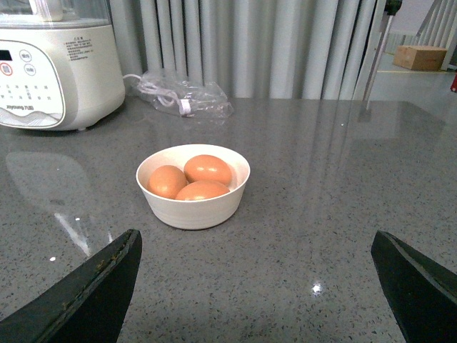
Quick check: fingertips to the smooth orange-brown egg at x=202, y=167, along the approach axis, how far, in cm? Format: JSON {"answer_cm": 20.7}
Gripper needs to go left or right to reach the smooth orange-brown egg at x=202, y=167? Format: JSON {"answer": "left"}
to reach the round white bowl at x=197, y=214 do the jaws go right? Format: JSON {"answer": false}
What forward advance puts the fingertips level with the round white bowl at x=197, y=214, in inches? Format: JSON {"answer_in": 5.3}
